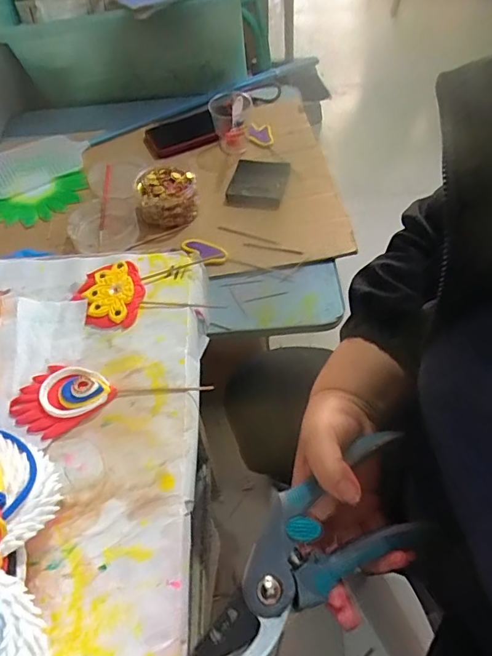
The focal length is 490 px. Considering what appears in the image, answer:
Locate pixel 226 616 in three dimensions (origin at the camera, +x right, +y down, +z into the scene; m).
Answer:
(-0.012, 0.178, 0.300)

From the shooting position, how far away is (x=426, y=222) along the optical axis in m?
0.415

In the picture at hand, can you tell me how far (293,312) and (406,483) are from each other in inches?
11.70

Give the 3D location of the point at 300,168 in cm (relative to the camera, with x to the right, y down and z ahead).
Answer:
(9.6, -28.0, 85.7)

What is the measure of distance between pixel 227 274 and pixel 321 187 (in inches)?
9.84

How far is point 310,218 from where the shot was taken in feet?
2.604

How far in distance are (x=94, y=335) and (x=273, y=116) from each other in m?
0.652

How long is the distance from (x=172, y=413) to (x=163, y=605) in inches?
5.82

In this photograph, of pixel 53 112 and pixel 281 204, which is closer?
pixel 281 204

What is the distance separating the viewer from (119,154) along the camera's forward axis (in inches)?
37.13

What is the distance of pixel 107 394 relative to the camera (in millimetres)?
439

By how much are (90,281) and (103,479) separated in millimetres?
211

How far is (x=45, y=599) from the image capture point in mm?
354

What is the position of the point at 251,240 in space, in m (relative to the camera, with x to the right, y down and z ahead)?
(0.008, -0.137, 0.768)

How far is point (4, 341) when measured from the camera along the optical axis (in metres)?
0.481

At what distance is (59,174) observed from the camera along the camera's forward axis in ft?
2.896

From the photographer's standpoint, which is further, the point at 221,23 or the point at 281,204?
the point at 221,23

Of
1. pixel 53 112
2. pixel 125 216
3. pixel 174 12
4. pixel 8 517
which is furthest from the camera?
pixel 53 112

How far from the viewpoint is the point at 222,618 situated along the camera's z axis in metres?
0.300

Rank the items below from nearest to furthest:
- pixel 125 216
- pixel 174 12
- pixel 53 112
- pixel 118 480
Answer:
pixel 118 480 → pixel 125 216 → pixel 174 12 → pixel 53 112

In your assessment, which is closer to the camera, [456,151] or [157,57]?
[456,151]

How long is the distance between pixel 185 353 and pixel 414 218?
0.242 metres

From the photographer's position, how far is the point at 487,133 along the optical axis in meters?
0.257
